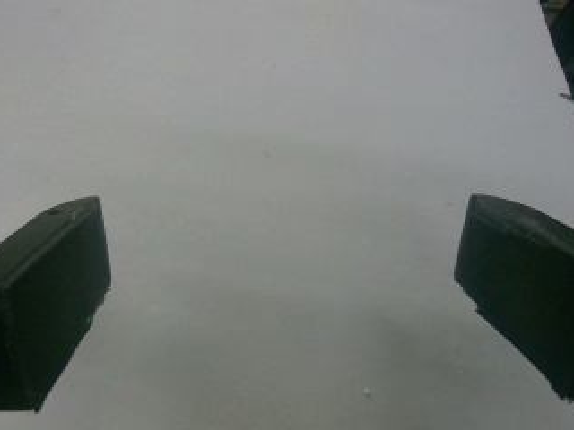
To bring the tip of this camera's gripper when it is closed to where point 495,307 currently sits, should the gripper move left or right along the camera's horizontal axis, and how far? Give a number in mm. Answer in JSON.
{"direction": "right", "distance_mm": 45}

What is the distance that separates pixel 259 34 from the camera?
18.8cm

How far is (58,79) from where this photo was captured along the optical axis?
0.537ft

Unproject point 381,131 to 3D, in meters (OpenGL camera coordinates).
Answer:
(0.038, 0.034, -0.162)

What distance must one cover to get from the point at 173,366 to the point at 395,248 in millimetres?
81

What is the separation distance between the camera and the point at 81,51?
0.174 metres

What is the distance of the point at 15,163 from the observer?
0.140m

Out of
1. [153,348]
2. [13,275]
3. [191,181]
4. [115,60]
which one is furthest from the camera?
[115,60]

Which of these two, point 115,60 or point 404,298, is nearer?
point 404,298

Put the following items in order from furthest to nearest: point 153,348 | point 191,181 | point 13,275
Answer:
point 191,181 → point 153,348 → point 13,275

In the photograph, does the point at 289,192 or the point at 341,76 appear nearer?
the point at 289,192

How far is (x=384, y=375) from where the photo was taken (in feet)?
0.379

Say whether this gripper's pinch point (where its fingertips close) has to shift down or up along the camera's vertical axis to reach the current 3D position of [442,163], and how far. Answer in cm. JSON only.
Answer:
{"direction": "up", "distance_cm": 2.6}

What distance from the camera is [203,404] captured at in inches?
4.19

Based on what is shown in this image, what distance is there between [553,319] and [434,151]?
9.7cm

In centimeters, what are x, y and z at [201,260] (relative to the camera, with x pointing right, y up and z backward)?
(-2.8, -1.5, -12.8)

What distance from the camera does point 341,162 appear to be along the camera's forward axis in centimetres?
15.3

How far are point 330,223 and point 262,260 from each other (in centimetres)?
2.8

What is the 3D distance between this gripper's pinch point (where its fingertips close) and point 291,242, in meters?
0.021

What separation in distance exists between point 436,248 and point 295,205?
0.051 metres

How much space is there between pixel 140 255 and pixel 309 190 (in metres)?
0.064

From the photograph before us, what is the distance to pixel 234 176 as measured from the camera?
14.5 centimetres

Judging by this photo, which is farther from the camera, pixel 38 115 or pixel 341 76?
pixel 341 76

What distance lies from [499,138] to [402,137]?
39 mm

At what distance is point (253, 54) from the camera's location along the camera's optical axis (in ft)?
0.592

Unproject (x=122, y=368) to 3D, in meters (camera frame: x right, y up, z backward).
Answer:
(-0.047, -0.044, -0.109)

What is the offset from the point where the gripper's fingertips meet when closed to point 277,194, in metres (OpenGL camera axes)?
(-0.003, 0.014, -0.030)
